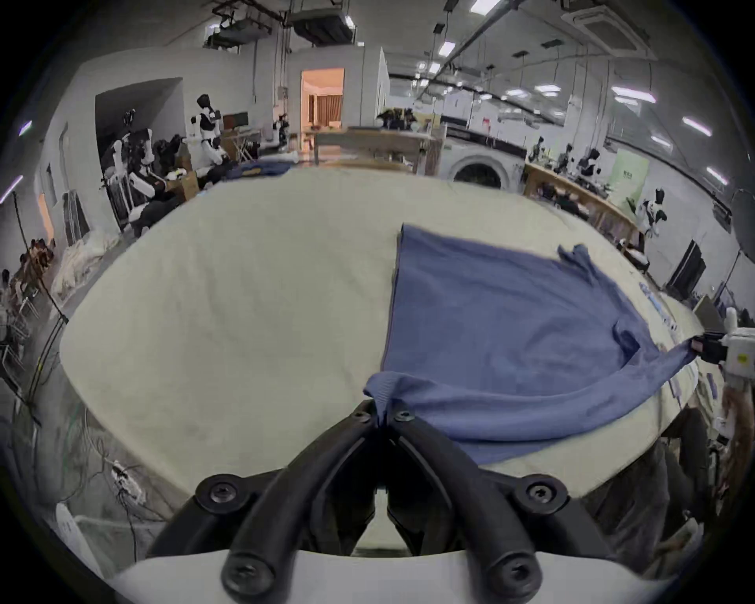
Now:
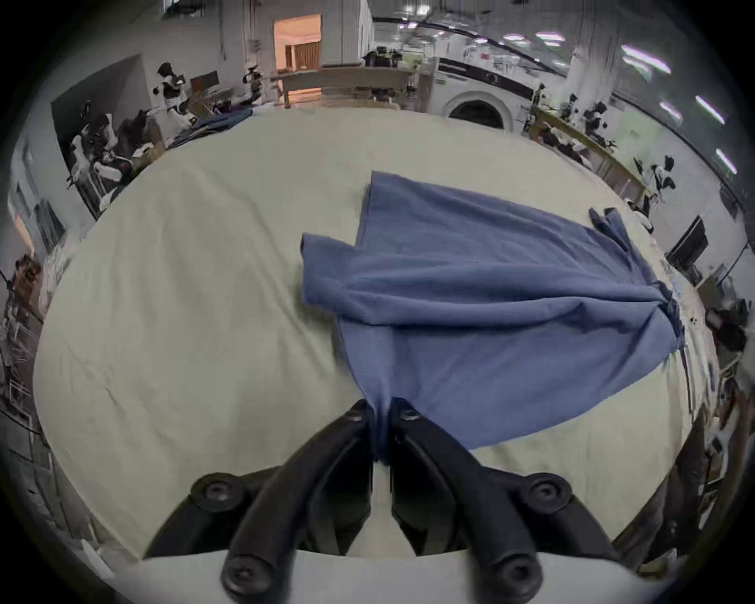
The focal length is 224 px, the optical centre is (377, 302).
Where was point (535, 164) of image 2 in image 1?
[521, 217]
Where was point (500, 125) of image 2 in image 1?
[498, 184]
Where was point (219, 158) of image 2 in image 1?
[284, 199]
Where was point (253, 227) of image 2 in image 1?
[332, 249]
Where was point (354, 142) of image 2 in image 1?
[386, 202]
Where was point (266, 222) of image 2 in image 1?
[340, 247]
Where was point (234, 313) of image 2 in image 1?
[329, 290]
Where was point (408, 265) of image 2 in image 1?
[427, 275]
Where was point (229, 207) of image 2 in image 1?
[309, 235]
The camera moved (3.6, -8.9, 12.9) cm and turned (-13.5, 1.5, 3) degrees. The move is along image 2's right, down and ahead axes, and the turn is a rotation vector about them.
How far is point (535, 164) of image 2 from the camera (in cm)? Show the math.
Same point in image 1: (521, 217)
Lens distortion: too large to triangulate
Depth by eye ≈ 41.7 cm
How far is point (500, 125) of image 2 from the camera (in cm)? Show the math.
Same point in image 1: (498, 184)
Lens distortion: too large to triangulate
Depth by eye ≈ 90.2 cm
